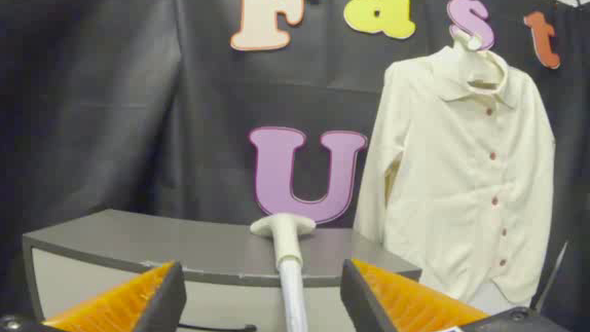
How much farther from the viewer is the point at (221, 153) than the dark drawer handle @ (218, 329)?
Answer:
The gap is 0.541 metres.
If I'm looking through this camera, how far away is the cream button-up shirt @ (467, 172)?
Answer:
Looks like 0.566 metres.
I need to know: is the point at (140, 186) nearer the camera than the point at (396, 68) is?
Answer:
no
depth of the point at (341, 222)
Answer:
Roughly 0.904 metres from the viewpoint.
